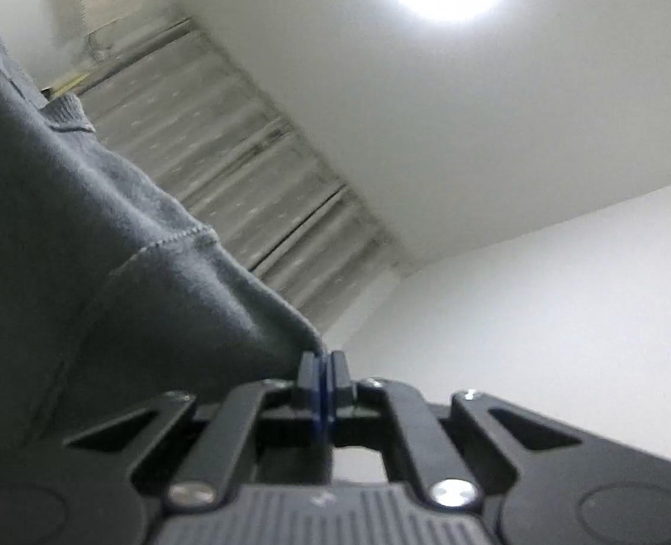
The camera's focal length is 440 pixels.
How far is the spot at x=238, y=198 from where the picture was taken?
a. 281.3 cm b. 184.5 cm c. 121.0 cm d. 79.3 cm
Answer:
a
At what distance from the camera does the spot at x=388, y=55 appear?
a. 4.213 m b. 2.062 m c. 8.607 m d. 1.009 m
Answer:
b
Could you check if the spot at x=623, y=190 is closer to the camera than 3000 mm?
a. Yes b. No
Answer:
a
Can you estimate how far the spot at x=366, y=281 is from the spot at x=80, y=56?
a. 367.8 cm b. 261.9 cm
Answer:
b
